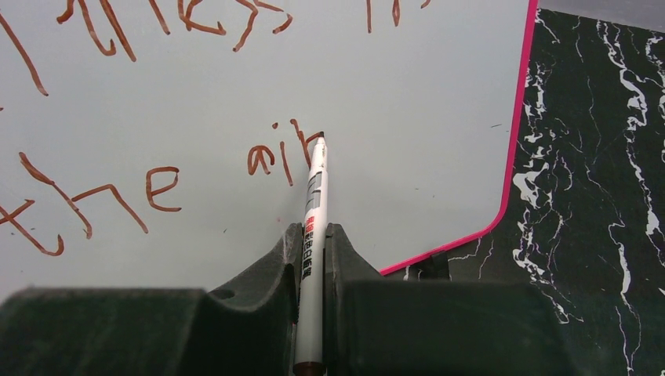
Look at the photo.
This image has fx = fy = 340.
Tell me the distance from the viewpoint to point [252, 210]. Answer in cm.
around 20.5 centimeters
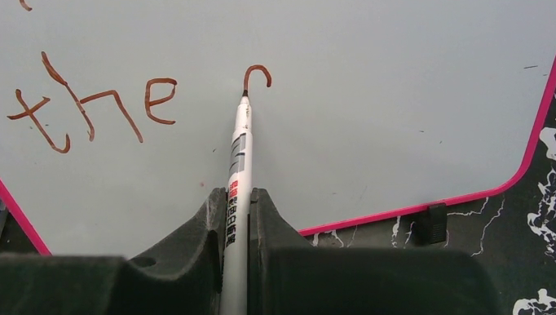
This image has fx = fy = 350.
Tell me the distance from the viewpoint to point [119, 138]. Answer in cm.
around 19.8 centimeters
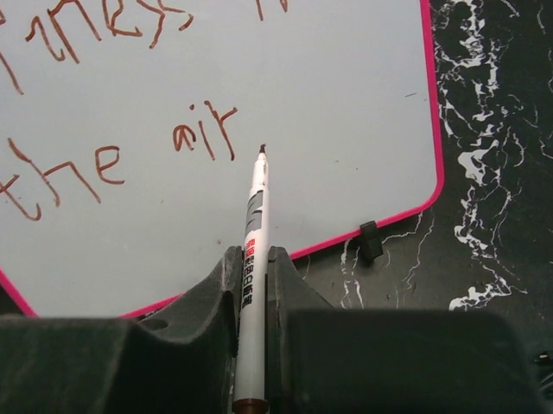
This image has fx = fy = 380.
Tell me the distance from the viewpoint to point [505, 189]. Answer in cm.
around 35.3 centimeters
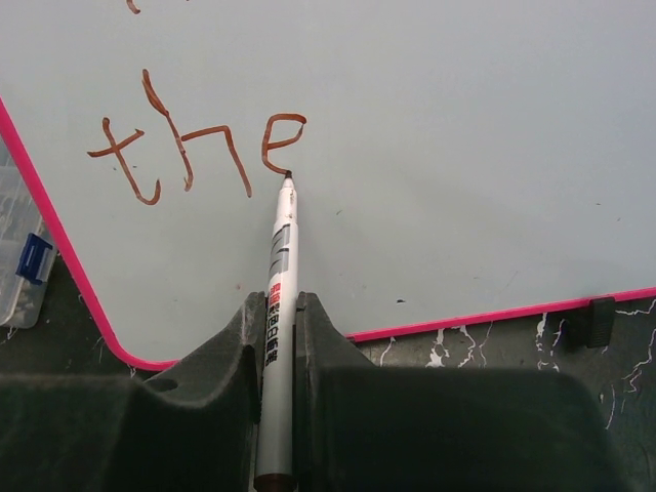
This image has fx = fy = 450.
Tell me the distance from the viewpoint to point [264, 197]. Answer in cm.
around 20.1 centimeters
